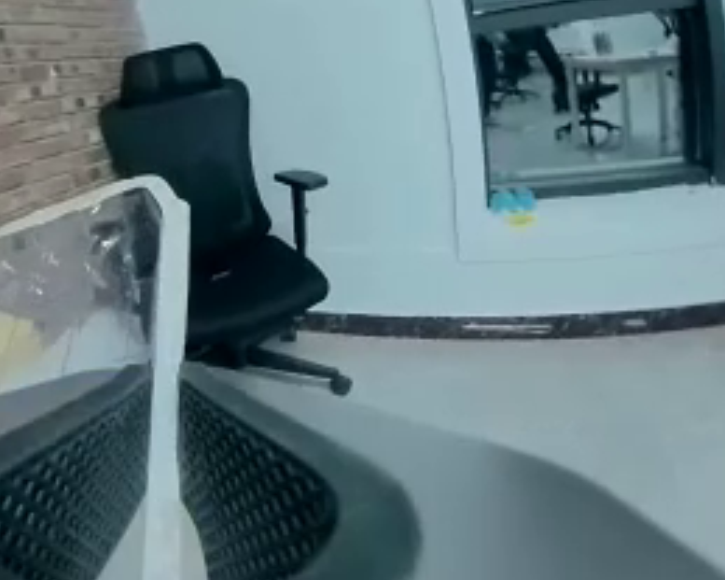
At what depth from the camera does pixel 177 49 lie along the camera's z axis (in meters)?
1.158

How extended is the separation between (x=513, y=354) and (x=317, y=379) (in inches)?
25.93

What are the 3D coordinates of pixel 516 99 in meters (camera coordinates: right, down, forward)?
(0.637, -0.681, 1.628)

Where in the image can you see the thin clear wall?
[85,295]

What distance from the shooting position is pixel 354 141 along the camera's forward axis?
1394mm

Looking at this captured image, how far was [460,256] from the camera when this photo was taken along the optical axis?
5.007ft

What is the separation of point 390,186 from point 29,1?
1.302 meters

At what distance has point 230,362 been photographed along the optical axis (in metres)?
1.359

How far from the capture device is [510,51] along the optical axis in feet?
5.037

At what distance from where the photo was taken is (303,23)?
1.220 meters

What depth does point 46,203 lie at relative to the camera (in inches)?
36.97

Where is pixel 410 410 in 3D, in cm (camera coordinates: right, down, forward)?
(15.0, 35.8, 138.4)

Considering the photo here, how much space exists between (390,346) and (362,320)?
0.450ft

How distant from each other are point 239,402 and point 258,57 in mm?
1464

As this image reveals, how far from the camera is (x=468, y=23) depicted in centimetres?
119.2

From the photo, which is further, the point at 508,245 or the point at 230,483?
the point at 508,245

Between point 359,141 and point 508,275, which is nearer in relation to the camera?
point 359,141

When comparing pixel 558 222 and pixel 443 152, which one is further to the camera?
pixel 558 222
